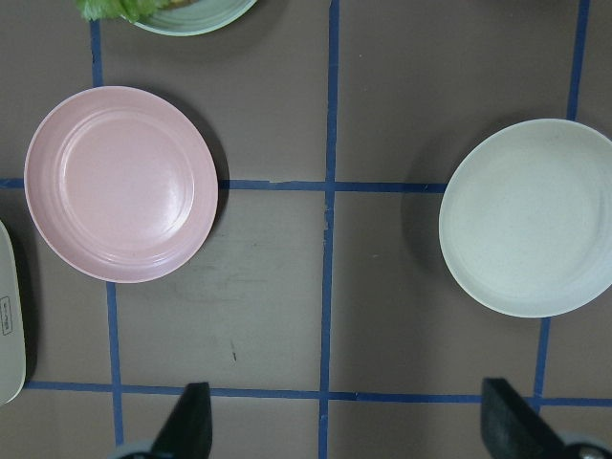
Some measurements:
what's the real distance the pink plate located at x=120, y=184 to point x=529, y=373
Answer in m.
0.508 meters.
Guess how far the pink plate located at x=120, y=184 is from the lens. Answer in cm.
48.4 centimeters.
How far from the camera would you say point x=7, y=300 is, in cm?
49.1 centimeters.
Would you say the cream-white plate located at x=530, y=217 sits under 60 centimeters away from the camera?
Yes.
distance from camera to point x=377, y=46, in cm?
44.6 centimeters.
